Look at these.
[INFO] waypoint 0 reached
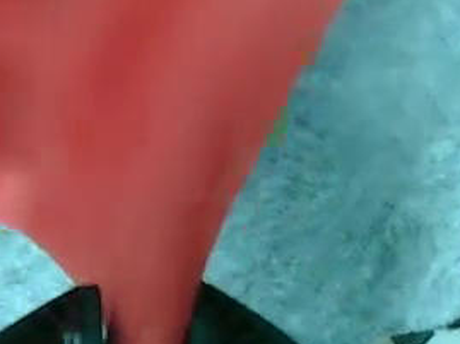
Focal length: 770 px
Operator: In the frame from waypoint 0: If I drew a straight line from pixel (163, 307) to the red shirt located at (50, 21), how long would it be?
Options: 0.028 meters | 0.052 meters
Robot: 0.052 meters
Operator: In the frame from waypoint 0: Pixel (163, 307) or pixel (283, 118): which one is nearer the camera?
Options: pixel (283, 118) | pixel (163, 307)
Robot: pixel (163, 307)
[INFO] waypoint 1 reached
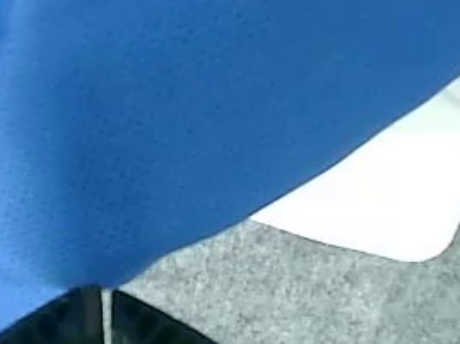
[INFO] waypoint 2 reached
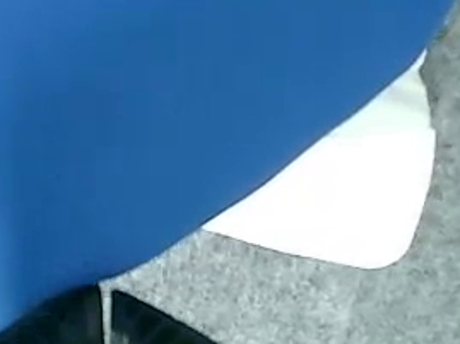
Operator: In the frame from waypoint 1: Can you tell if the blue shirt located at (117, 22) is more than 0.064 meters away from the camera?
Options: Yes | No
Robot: Yes
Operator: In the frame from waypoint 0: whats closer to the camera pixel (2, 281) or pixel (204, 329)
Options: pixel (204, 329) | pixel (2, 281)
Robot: pixel (204, 329)
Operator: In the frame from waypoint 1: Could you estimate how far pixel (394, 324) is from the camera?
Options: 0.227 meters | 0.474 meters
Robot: 0.227 meters
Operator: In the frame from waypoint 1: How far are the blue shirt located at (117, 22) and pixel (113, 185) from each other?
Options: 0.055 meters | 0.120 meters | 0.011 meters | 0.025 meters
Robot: 0.025 meters
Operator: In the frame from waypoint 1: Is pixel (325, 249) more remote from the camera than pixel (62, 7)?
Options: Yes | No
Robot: Yes
